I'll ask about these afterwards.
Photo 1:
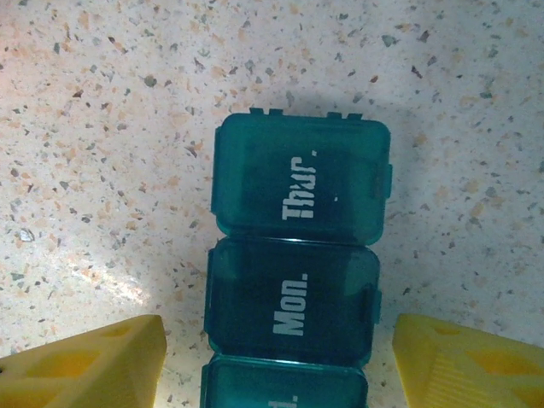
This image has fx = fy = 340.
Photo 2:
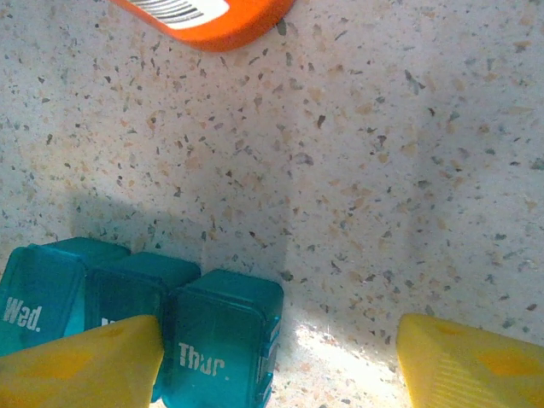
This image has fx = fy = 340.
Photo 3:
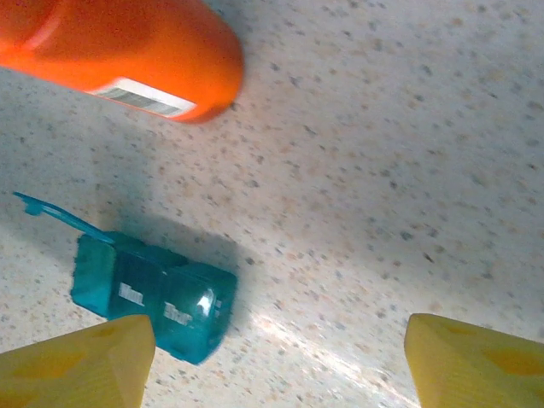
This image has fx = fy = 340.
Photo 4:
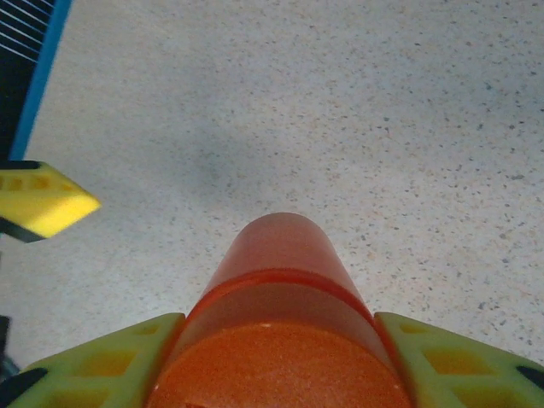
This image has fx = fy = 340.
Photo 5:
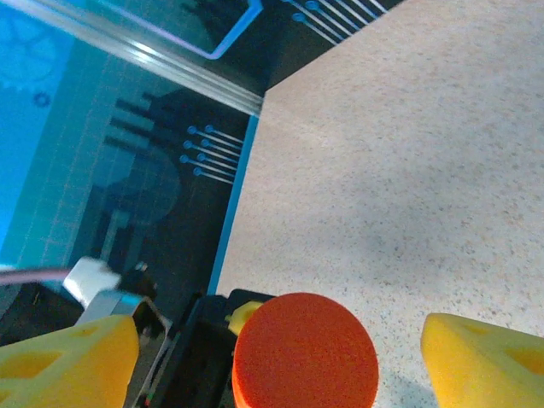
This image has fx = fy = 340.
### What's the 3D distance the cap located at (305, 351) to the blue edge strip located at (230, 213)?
around 713 millimetres

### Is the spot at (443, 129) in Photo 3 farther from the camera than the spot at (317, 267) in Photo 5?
no

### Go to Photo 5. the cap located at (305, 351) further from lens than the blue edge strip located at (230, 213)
no

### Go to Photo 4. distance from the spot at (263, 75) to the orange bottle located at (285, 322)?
around 344 millimetres

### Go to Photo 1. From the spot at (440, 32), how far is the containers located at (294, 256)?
around 76 millimetres

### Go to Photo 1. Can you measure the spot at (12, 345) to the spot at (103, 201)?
around 57 millimetres

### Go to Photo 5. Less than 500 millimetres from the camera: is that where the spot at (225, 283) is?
no

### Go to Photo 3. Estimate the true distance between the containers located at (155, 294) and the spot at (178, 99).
around 87 millimetres

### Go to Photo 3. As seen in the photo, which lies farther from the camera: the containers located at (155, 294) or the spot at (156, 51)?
the containers located at (155, 294)

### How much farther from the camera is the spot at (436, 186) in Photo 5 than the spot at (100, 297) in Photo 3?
175 millimetres

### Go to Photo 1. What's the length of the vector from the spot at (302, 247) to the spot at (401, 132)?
around 46 millimetres

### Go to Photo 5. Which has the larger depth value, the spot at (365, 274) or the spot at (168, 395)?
the spot at (365, 274)

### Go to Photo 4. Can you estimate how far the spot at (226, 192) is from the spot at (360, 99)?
around 165 millimetres

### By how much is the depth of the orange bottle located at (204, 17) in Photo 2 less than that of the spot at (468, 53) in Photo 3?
46 millimetres

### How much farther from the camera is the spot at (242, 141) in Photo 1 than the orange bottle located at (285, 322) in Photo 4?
20 millimetres

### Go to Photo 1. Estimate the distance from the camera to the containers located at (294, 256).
around 81 millimetres

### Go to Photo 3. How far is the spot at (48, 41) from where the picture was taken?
around 81 millimetres

